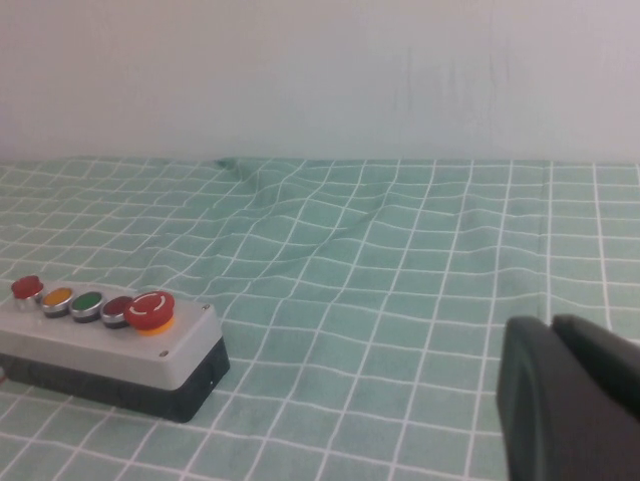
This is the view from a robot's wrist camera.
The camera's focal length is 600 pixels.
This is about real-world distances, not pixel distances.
straight-line distance the point at (x=540, y=369) to the point at (x=204, y=214) = 73.7 cm
the point at (x=204, y=214) observed depth = 79.4 cm
viewer distance to the point at (x=406, y=58) = 76.7 cm
point-to-point distance the point at (x=258, y=216)–the point at (x=406, y=58) = 27.2 cm
